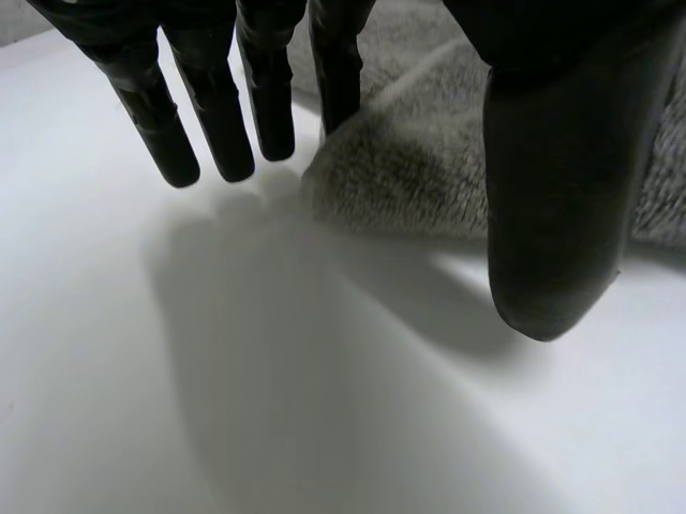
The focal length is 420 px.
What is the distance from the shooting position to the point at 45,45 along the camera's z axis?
503 millimetres

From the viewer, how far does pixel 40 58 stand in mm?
476

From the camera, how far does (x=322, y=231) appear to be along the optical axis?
22.4 centimetres

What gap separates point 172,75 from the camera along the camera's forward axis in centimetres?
37.5

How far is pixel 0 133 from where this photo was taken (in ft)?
1.17

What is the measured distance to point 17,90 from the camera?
1.370 ft

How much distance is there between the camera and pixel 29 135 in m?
0.34

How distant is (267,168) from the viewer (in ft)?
0.87
